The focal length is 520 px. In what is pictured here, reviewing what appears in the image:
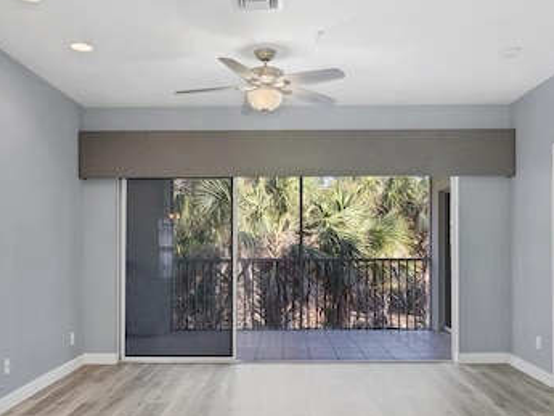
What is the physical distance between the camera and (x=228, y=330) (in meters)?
5.50

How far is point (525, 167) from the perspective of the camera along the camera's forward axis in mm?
5142

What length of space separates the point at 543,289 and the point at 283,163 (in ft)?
9.00

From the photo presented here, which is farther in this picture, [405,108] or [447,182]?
[447,182]

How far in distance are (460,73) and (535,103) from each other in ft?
3.25

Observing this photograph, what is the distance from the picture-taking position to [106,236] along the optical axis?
18.2ft

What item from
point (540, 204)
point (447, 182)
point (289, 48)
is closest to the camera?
point (289, 48)

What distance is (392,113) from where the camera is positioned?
553cm

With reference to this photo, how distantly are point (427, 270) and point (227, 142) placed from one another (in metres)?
3.82

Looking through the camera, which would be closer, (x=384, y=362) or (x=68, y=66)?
(x=68, y=66)

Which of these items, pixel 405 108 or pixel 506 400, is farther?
pixel 405 108

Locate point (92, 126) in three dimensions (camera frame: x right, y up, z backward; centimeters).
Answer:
(-194, 85, -558)

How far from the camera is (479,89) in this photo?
4.97 meters

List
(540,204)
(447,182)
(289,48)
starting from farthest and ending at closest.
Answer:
(447,182) → (540,204) → (289,48)

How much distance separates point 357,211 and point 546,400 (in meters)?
4.27

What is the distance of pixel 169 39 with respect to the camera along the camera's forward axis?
149 inches

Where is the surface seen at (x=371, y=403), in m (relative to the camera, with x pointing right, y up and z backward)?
(0.74, -1.53, -4.00)

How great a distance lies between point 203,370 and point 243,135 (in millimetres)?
2417

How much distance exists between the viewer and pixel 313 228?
7.89 metres

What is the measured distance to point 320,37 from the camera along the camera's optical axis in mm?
3736

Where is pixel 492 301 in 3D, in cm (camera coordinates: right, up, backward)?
(224, -98, -540)

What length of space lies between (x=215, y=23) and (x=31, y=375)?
10.4 feet

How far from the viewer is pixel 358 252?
7.81 metres
